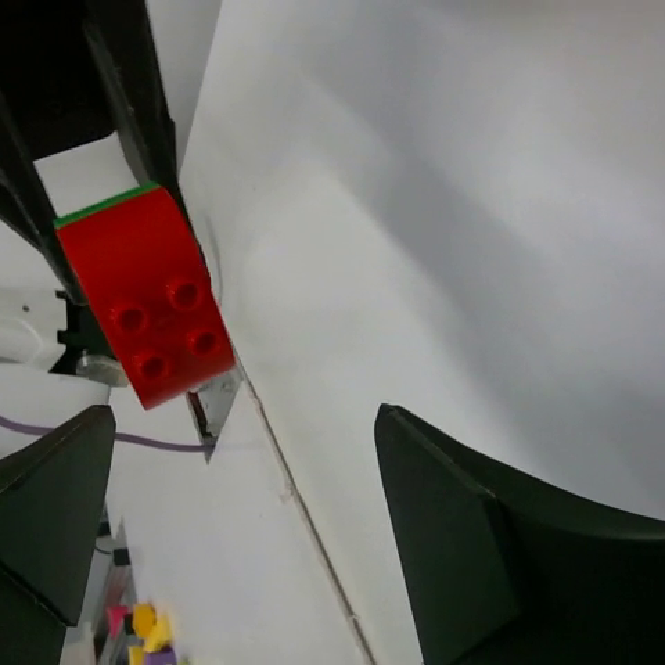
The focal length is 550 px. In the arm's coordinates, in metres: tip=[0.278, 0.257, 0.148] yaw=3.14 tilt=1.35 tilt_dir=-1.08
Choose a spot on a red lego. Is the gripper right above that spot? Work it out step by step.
Red lego: at (147, 298)
Where the gripper would land: (601, 419)
Error right in the picture ≈ -0.004 m
Error up in the picture ≈ 0.031 m
Picture right, in the arm's axes = (cos(yaw), sin(yaw)) = (cos(3.14), sin(3.14)) = (-1.000, 0.002)
Picture up, in the arm's axes = (-sin(yaw), cos(yaw)) = (-0.002, -1.000)
Move = error right × picture right + error up × picture up = -0.004 × (-1.000, 0.002) + 0.031 × (-0.002, -1.000) = (0.004, -0.031) m
New position = tip + move = (0.278, 0.257) + (0.004, -0.031) = (0.282, 0.226) m
Distance to move = √(0.004² + (-0.031)²) = 0.031 m
Lined up (within 0.02 m)? 0.031 ≥ 0.02, so no
